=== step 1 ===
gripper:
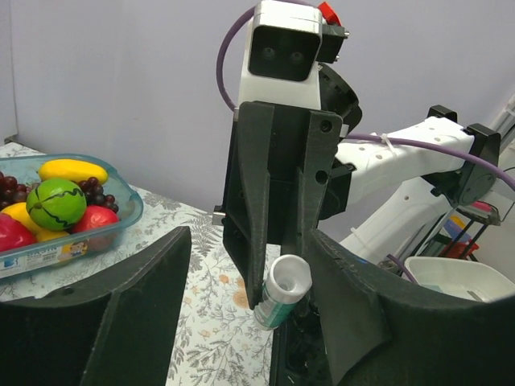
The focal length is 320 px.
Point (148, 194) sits 76.9 centimetres from the camera.
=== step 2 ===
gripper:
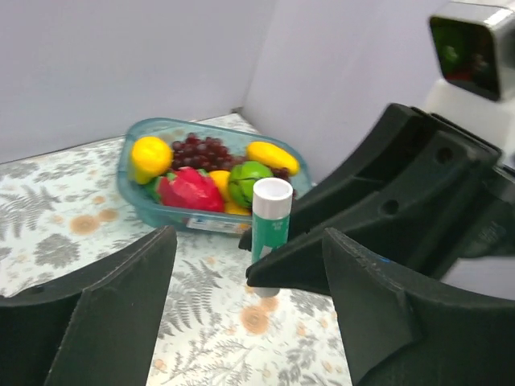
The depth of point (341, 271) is 11.9 centimetres.
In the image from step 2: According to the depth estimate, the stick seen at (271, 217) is 15.3 centimetres from the camera.
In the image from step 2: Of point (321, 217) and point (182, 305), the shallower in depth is point (321, 217).
